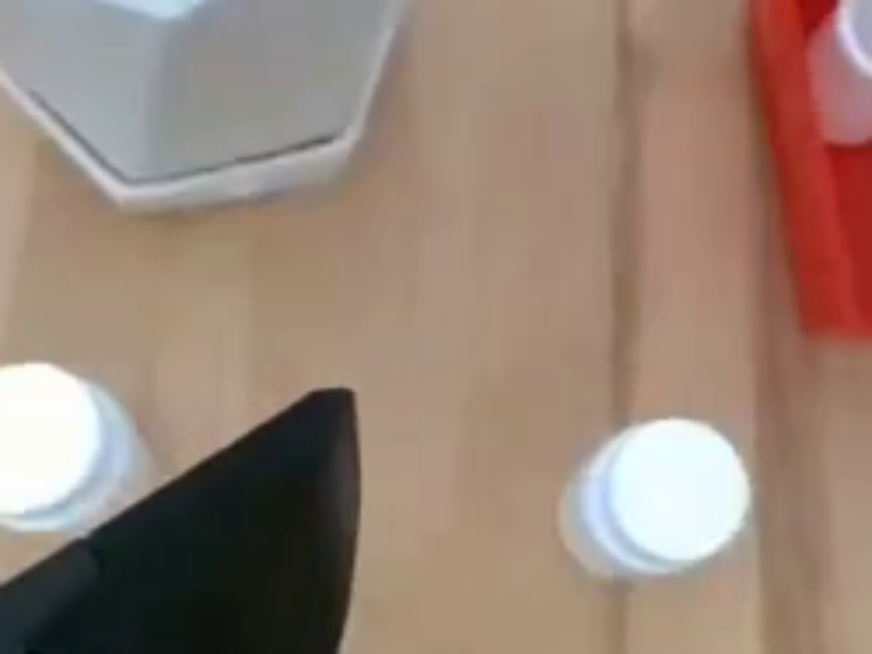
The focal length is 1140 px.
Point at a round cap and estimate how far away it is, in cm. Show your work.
Position in the image: (681, 494)
Endpoints: (677, 421), (677, 564)
Apparent span = 564 - 421 = 143 px
Physical span ≈ 3.5 cm
Distance from the camera = focal length * physical span / apparent span = 1140 * 3.5 / 143 = 27.9 cm
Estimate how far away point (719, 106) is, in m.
0.404
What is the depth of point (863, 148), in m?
0.404
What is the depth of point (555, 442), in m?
0.353
